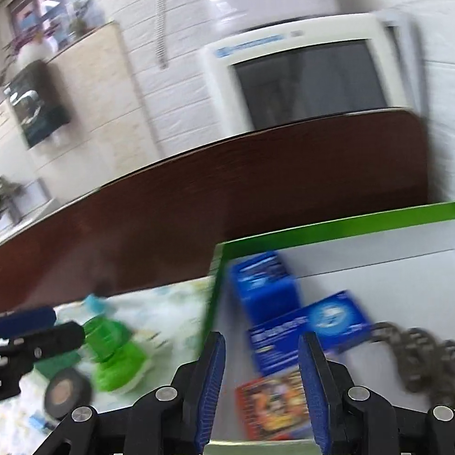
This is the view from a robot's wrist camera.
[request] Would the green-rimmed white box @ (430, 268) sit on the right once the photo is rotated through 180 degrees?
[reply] No.
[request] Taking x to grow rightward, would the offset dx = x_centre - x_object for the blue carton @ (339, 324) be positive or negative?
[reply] Negative.
